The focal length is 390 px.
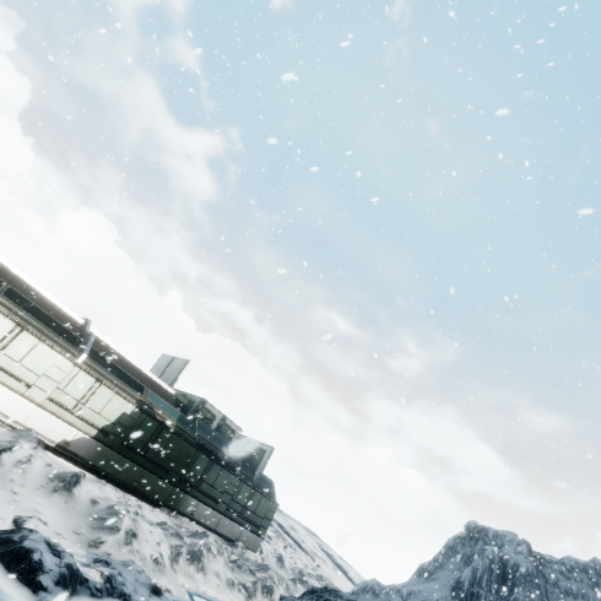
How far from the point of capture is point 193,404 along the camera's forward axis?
22.7 m

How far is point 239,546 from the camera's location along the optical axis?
21860 millimetres

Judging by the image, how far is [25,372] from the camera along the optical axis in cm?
1492

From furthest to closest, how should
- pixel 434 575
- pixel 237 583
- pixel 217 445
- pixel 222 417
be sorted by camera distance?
1. pixel 434 575
2. pixel 222 417
3. pixel 217 445
4. pixel 237 583

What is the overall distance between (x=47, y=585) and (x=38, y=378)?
967 centimetres

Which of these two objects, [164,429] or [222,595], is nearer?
[222,595]

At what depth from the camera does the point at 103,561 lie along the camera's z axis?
988cm

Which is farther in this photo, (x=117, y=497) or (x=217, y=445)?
(x=217, y=445)

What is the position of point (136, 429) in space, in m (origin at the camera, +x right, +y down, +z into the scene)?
(-6.97, 5.46, 17.90)

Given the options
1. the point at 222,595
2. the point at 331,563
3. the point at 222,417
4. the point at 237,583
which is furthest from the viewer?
the point at 331,563

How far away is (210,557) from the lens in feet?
52.8

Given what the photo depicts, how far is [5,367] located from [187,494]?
9.92 metres

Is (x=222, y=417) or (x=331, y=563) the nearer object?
(x=222, y=417)

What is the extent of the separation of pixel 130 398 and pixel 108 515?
20.6 ft

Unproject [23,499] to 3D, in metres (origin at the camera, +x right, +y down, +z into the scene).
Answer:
(-6.87, 4.91, 10.73)

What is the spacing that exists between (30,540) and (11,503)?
103 inches

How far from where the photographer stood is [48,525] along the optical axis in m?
10.6

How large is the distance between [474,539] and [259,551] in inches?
838

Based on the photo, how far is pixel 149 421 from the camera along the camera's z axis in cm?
1826

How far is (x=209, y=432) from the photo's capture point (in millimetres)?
20606

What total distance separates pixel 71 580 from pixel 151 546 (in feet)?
17.3

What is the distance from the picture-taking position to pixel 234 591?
15.8m

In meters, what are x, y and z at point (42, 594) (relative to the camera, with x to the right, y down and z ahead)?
(-4.17, 4.74, 7.12)
